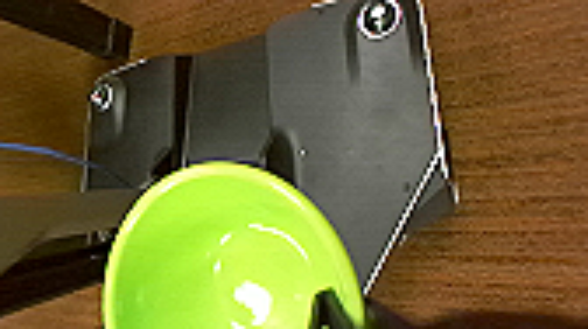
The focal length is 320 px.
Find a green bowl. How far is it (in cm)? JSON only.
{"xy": [229, 253], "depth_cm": 16.8}
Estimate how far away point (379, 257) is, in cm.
38.9
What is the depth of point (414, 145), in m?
0.398
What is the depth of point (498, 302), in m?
0.547
